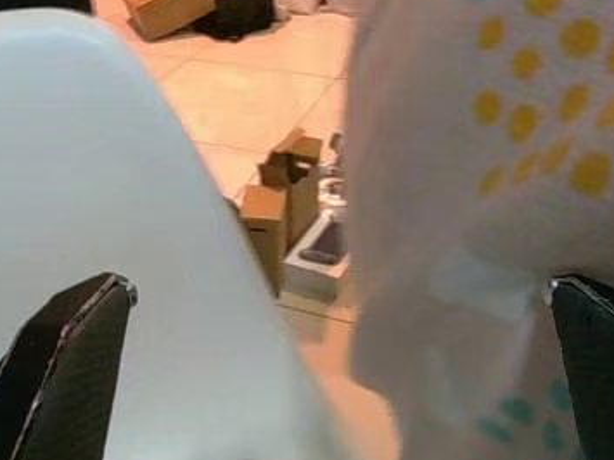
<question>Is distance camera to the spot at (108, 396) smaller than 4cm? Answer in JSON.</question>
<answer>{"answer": false}</answer>
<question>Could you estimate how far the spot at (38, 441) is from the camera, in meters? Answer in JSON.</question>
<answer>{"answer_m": 0.074}</answer>
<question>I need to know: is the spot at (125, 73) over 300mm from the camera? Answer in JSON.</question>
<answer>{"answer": true}</answer>
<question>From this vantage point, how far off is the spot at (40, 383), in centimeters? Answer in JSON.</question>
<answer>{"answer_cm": 7.8}</answer>
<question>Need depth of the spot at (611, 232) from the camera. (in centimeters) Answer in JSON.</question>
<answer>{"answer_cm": 10.4}</answer>
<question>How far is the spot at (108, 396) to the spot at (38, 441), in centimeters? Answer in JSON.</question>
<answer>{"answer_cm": 2.8}</answer>
